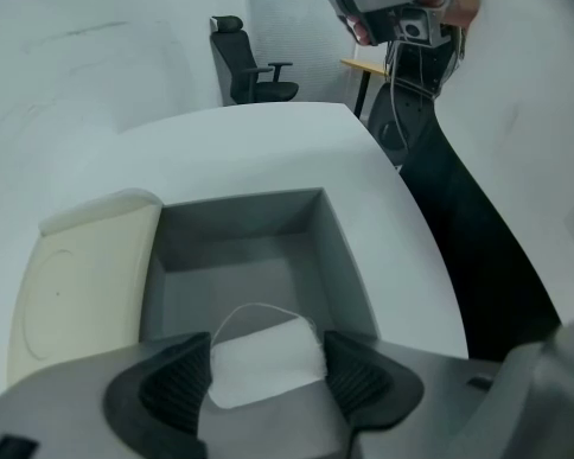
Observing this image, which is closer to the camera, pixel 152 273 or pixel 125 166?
pixel 152 273

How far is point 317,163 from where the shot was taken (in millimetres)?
252

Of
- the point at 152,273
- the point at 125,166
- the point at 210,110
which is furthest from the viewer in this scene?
the point at 210,110

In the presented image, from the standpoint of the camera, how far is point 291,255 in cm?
18.1

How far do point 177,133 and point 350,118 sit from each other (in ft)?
1.182

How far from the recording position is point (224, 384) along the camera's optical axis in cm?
7.3

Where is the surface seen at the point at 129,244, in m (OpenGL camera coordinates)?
(-0.106, -0.008, -0.095)

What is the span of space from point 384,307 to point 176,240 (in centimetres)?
21.6

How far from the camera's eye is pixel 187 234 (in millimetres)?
165

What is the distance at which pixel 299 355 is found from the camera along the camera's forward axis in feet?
0.270

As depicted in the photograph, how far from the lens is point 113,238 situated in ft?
0.313

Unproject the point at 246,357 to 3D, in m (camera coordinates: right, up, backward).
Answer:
(-0.021, -0.070, -0.081)

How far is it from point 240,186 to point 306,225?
95 millimetres

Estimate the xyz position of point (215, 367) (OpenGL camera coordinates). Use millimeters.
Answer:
(-39, -77, -78)

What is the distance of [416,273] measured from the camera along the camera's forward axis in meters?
0.167

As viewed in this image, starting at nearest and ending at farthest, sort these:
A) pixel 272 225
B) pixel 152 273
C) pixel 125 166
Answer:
1. pixel 152 273
2. pixel 272 225
3. pixel 125 166

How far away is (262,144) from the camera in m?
0.274

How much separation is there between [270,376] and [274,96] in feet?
6.122

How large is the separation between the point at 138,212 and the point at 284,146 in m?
0.227

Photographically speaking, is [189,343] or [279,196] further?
[279,196]

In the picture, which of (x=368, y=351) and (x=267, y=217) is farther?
(x=267, y=217)

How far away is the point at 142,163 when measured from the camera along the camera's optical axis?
0.243 m

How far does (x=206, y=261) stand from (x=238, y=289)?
1.79 inches
